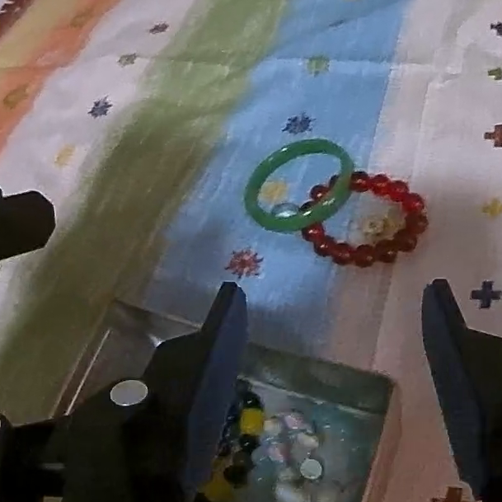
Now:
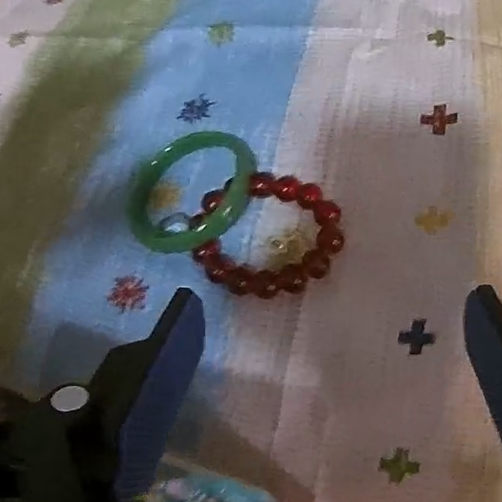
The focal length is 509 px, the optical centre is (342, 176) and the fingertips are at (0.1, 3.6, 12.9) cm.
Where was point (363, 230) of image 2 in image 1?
[442, 215]
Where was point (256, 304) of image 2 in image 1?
[356, 272]
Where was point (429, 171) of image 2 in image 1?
[492, 173]
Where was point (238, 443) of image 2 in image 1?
[340, 381]
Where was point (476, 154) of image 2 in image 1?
out of view
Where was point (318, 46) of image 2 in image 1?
[400, 78]
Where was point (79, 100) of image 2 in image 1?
[191, 112]
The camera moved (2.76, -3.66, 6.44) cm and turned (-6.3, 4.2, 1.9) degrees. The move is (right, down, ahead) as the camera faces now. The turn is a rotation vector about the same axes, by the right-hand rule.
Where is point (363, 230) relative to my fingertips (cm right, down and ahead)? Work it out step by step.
In image 1: (442, 215)
Lens distortion: small
Without the rotation = (442, 215) rotated by (6.3, -4.2, -1.9) degrees = (404, 156)
Disparity in y = 156 - 230 = -74 px
Pixels from centre = 156 - 176 = -20 px
Depth = (focal length * move down - pixels from centre * move ahead) / disparity = (509 * (-3.66) - (-20) * 6.44) / (-74) = (-1862.94 - (-128.8)) / (-74) = -1734.14 / (-74) = 23.4 cm
Right of the camera = (x - centre x) * depth / focal length = (363 - 342) * 23.4 / 509 = 1.0 cm
Down from the camera = (y - centre y) * depth / focal length = (230 - 176) * 23.4 / 509 = 2.5 cm
Offset = (right, down, depth) - fingertips = (1.0, 2.5, 23.4) - (0.1, 3.6, 12.9) = (0.9, -1.1, 10.5) cm
If I closed now, would that point be between the fingertips? no
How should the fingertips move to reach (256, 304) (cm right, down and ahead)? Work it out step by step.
In image 1: (356, 272)
Lens distortion: small
Without the rotation = (356, 272) rotated by (6.3, -4.2, -1.9) degrees = (321, 215)
Disparity in y = 215 - 304 = -89 px
Pixels from centre = 215 - 176 = 39 px
Depth = (focal length * move down - pixels from centre * move ahead) / disparity = (509 * (-3.66) - 39 * 6.44) / (-89) = (-1862.94 - 251.16) / (-89) = -2114.1 / (-89) = 23.8 cm
Right of the camera ≈ -4.1 cm
Down from the camera ≈ 6.2 cm
Offset = (right, down, depth) - fingertips = (-4.1, 6.2, 23.8) - (0.1, 3.6, 12.9) = (-4.2, 2.6, 10.9) cm
If I closed now, would that point be between the fingertips? no
